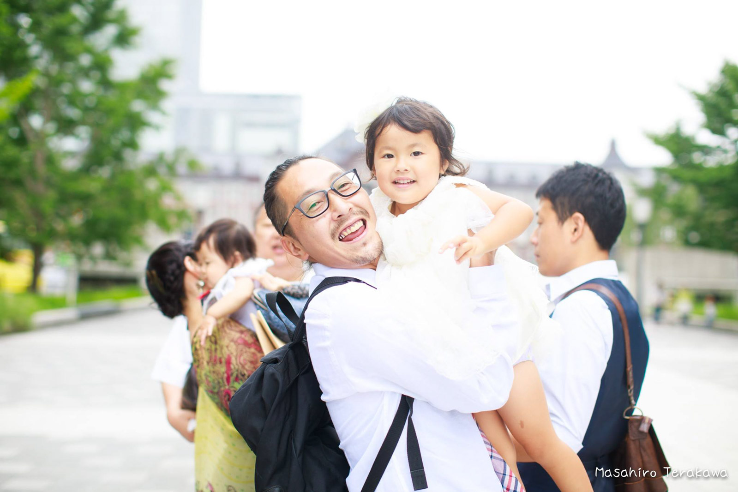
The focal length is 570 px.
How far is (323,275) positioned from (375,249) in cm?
19

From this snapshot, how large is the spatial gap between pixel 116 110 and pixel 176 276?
1959 centimetres

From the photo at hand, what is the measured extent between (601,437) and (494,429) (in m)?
0.71

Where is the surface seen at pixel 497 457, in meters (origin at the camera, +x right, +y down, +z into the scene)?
(0.40, 0.65, 1.78)

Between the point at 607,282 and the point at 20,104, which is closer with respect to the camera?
the point at 607,282

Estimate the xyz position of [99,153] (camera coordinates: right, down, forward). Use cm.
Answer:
(-981, -337, 2091)

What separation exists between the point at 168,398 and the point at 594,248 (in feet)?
7.72

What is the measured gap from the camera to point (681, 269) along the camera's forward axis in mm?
32688

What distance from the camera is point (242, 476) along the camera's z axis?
2.09 metres

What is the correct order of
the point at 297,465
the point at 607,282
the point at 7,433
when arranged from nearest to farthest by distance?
the point at 297,465
the point at 607,282
the point at 7,433

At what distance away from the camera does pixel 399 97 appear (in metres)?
2.34

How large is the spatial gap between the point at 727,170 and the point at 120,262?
73.3 ft

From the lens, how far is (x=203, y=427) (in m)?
2.25

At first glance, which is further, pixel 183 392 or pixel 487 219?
pixel 183 392

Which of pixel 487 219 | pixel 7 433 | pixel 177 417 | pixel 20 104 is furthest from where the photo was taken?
pixel 20 104

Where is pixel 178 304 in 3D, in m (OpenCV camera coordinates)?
(-1.04, 0.32, 3.15)

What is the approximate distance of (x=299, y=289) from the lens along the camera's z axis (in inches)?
90.2

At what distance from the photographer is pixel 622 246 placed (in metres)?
35.7

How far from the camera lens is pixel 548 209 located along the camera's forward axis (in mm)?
2646

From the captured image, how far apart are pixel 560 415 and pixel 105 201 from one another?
70.0 feet

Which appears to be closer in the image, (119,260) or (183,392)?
(183,392)

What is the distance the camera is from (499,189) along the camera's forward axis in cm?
5753

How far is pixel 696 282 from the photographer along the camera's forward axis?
31703 mm
